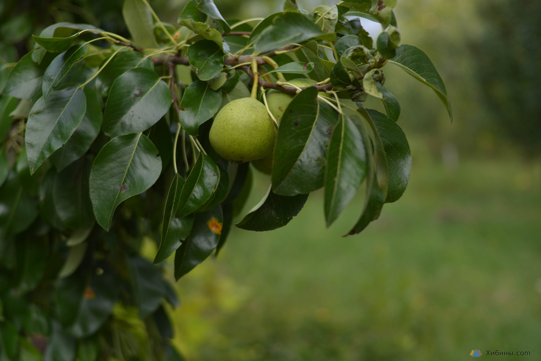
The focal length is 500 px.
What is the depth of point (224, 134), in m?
0.404
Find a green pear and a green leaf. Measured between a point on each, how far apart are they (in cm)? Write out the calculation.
Green pear: at (243, 131), depth ≈ 39.4 cm
Green leaf: at (343, 168), depth ≈ 35.5 cm
Difference across the image ≈ 7.9 cm
Depth difference = 39.4 - 35.5 = 3.9 cm
Total distance = √(difference across the image² + depth difference²) = √(7.9² + 3.9²) = 8.8 cm
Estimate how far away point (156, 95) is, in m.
0.439
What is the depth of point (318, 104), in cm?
38.4
